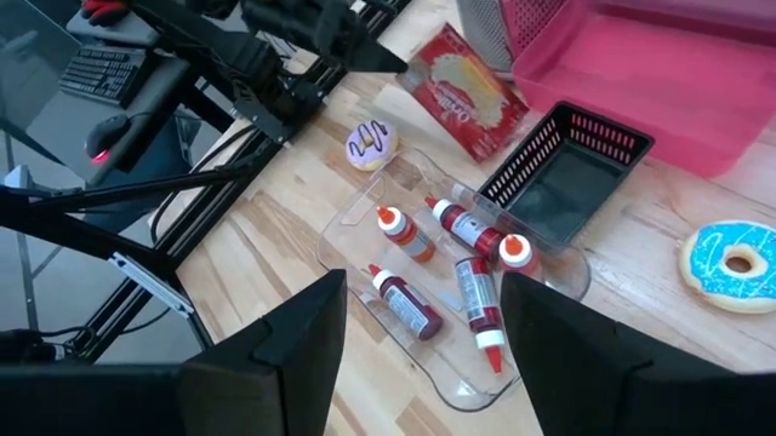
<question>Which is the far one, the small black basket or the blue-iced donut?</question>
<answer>the small black basket</answer>
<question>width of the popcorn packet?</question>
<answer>9.2 centimeters</answer>
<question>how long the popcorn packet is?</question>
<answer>16.4 centimeters</answer>
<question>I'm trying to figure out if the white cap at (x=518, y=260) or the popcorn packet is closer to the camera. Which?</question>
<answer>the white cap</answer>
